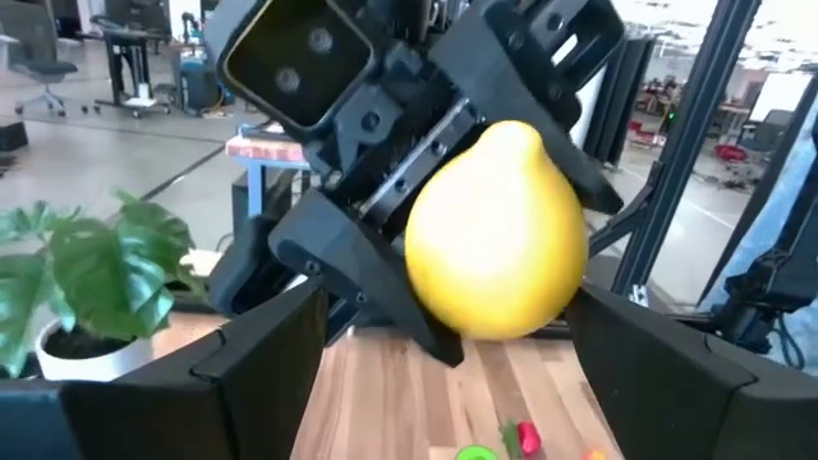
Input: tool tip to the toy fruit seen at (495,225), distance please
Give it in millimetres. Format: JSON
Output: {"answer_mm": 34}
